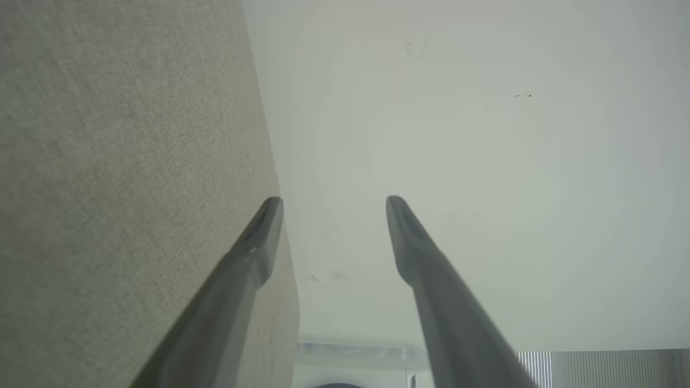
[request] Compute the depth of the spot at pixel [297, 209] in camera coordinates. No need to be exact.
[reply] 0.74m
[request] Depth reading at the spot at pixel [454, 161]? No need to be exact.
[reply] 0.64m
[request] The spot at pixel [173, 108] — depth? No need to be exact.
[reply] 0.18m
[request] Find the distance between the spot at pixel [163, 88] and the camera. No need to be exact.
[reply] 0.17m
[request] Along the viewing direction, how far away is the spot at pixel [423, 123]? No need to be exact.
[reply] 0.59m
